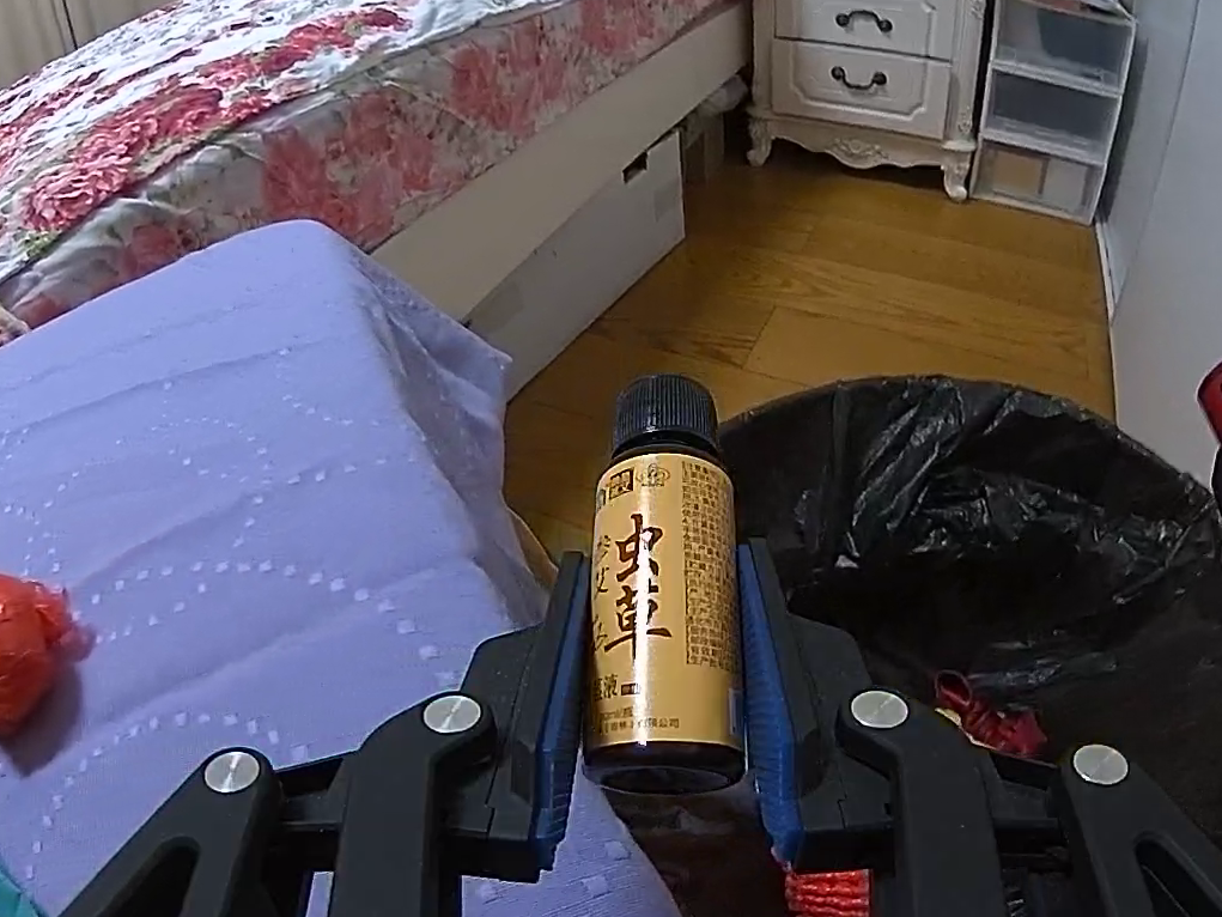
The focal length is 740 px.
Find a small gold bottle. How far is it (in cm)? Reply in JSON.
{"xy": [662, 606], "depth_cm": 10.0}
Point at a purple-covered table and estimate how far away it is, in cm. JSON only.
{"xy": [199, 450], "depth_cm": 20.1}
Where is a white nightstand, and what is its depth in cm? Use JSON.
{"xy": [875, 55], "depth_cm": 143.4}
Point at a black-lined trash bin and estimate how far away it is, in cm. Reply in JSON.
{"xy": [1072, 522], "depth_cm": 27.9}
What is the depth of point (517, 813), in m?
0.07
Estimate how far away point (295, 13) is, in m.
0.80
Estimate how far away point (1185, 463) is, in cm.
67.9
